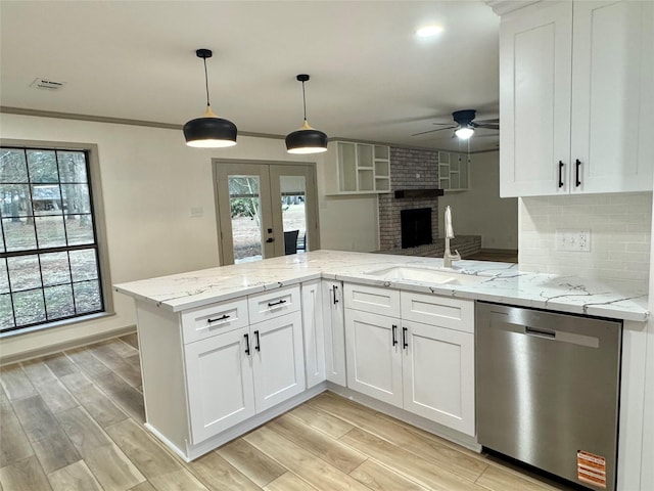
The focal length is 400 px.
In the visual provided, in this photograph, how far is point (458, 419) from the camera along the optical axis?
7.07 feet

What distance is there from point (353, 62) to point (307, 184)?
3.47m

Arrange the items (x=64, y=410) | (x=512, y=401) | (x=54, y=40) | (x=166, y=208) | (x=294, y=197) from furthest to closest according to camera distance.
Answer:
1. (x=294, y=197)
2. (x=166, y=208)
3. (x=64, y=410)
4. (x=54, y=40)
5. (x=512, y=401)

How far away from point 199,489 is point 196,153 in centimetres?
392

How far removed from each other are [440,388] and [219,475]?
127 centimetres

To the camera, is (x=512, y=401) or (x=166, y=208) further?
(x=166, y=208)

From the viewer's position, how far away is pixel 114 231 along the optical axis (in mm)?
4312

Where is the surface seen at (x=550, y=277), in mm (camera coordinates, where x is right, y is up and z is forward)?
(1238, -178, 2201)

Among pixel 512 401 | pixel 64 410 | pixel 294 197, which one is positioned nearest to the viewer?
pixel 512 401

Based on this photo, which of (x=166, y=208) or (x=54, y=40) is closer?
(x=54, y=40)

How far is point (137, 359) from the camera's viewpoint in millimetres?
3701

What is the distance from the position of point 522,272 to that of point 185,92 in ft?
9.98

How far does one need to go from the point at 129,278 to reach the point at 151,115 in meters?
1.81

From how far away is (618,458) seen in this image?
1670 mm

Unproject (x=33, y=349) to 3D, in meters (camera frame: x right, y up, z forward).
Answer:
(-2.87, -1.01, 3.87)

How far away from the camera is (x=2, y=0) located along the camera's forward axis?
1.89 m

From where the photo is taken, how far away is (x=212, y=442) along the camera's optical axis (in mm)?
2281

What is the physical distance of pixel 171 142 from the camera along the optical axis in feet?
15.5

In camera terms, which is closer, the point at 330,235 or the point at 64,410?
the point at 64,410

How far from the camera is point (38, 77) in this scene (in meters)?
2.93

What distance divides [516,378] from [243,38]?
2441 mm

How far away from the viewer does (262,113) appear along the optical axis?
173 inches

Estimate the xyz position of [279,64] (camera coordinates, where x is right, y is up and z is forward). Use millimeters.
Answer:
(-350, 1330, 2928)
